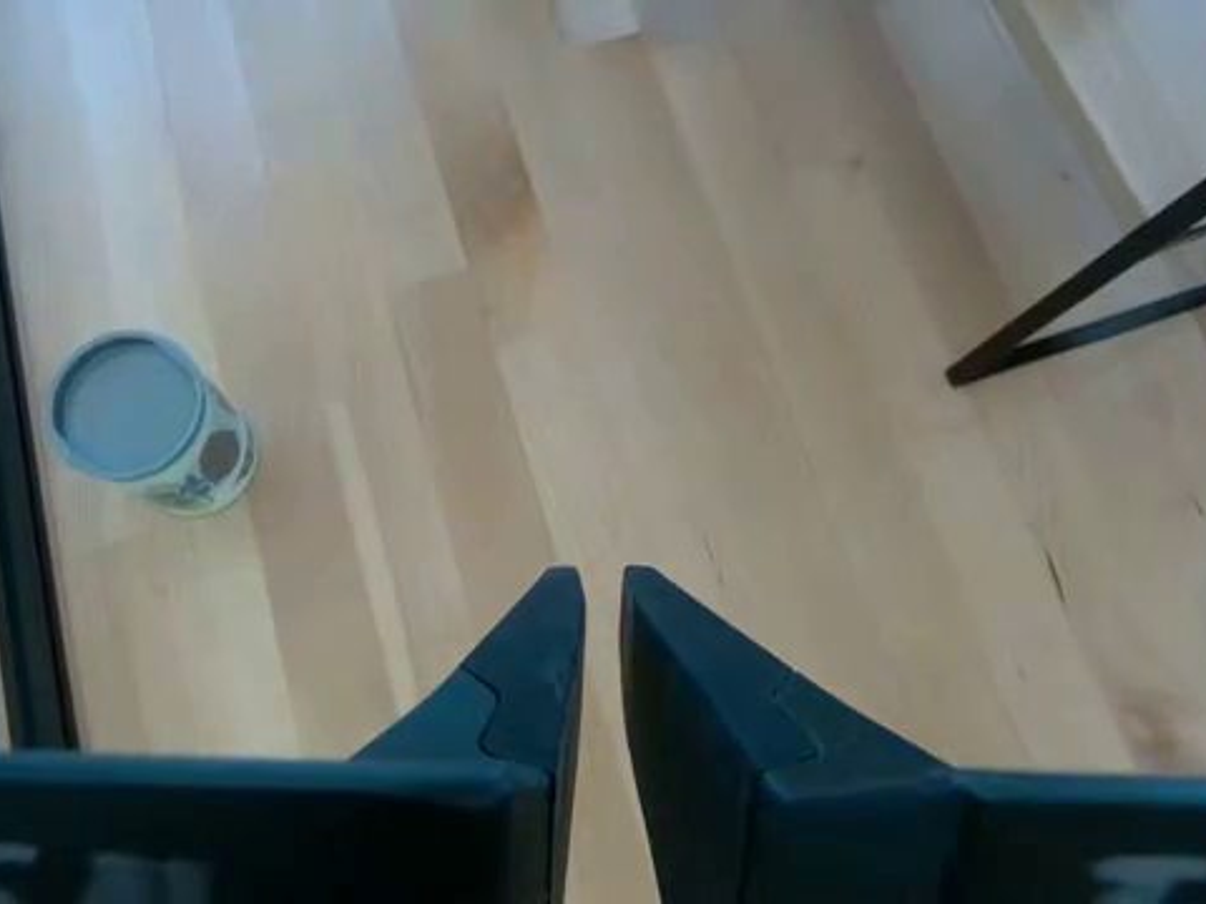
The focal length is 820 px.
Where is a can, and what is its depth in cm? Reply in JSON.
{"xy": [149, 430], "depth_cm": 33.9}
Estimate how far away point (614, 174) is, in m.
0.465
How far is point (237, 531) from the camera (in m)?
0.408
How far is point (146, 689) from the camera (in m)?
0.387
